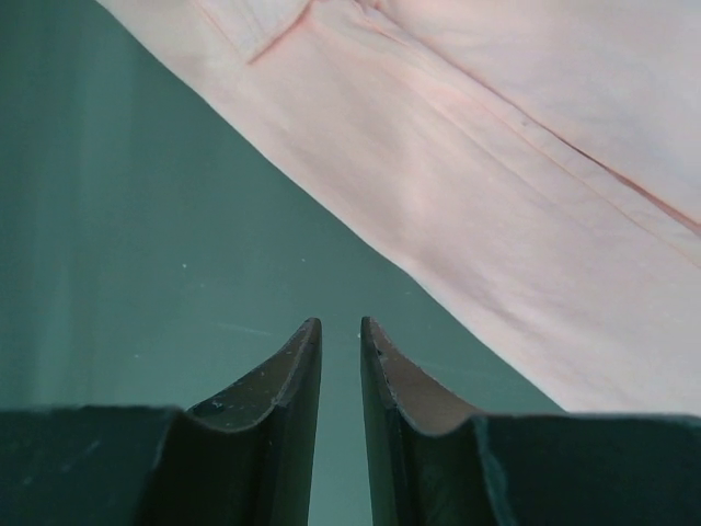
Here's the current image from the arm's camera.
To line up with the cloth at pixel 561,251, the gripper must shift right.
In the pointing direction, the distance still to close between the jaws and the cloth at pixel 561,251 is 90mm.
